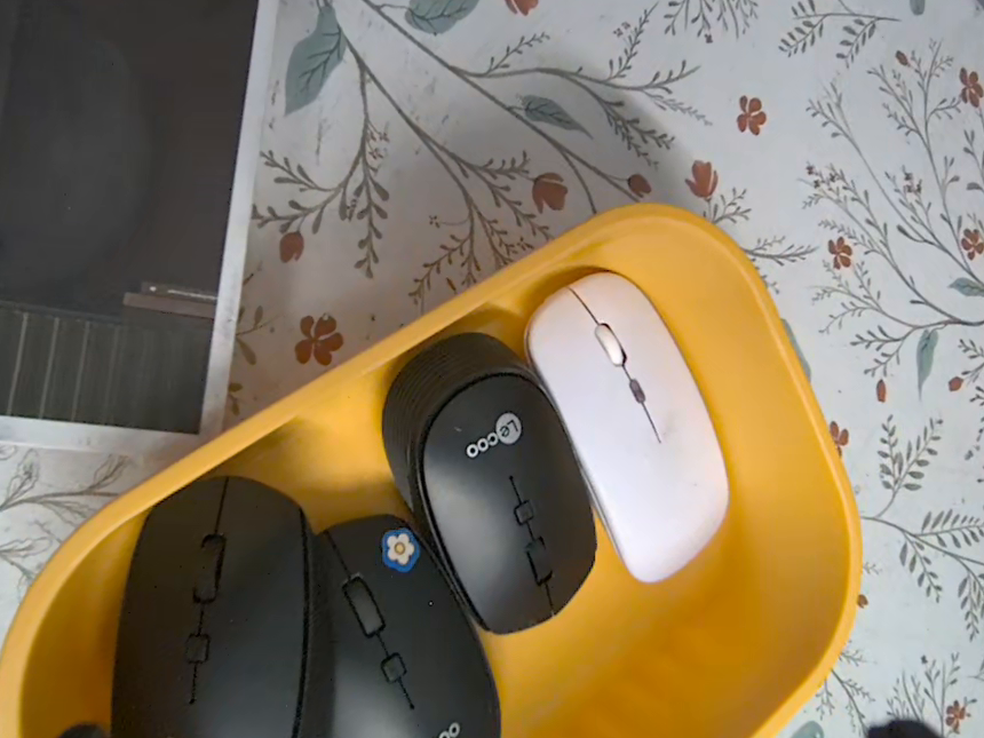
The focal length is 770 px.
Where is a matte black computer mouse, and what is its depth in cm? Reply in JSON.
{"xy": [481, 457], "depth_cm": 24.9}
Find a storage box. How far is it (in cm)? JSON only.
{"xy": [649, 690], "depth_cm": 28.0}
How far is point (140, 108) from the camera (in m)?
0.212
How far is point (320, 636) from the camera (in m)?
0.221
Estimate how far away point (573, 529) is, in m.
0.265
